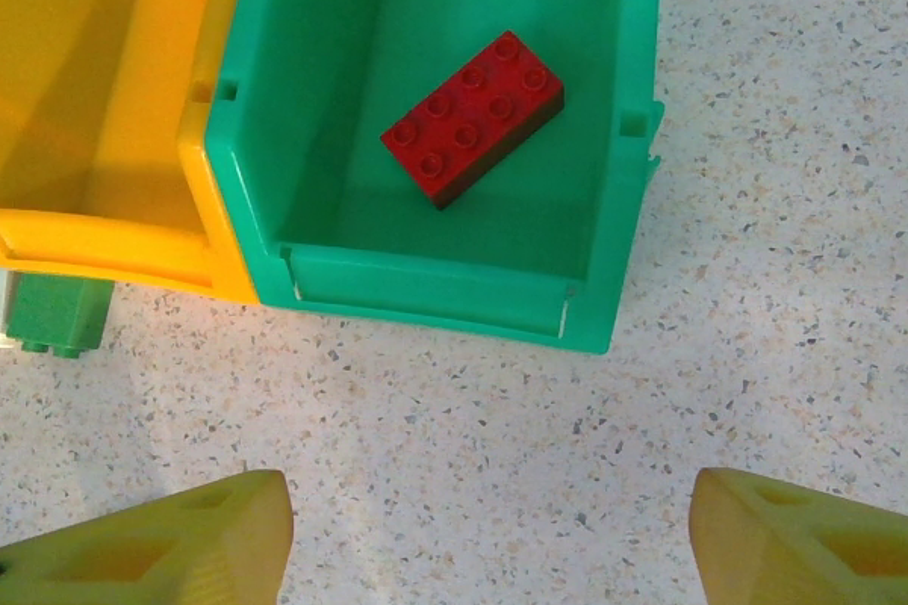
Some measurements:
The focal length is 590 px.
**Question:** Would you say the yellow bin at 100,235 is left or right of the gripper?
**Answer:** The lateral correction needed for the yellow bin at 100,235 is to the left.

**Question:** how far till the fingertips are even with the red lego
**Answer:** In the pointing direction, the distance still to close between the jaws and the red lego is 6.0 inches.

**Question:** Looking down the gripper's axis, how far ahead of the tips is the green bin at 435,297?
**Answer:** Projected onto the approach axis, the distance from the fingertips to the green bin at 435,297 comes to 4.0 inches.

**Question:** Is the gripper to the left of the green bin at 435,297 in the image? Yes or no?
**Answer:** no

